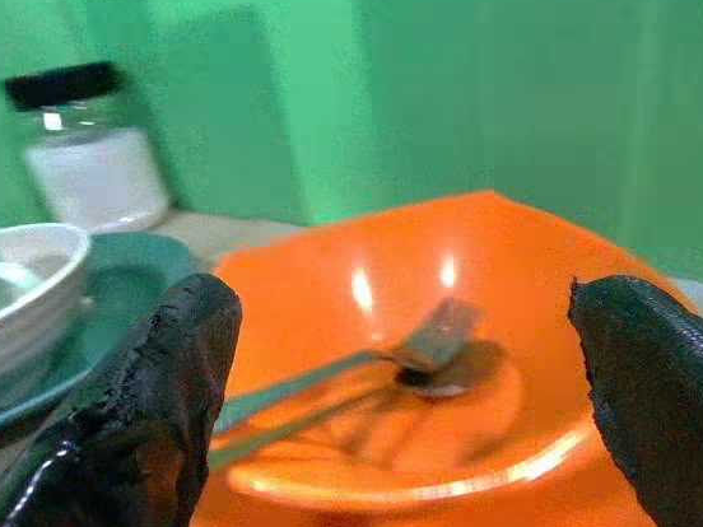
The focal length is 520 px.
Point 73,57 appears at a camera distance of 54.0 centimeters.
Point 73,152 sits 47.4 centimeters from the camera.
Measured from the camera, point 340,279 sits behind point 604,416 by 18.0 centimeters.
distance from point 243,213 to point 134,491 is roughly 43.9 centimeters
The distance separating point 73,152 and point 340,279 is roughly 33.9 centimeters.
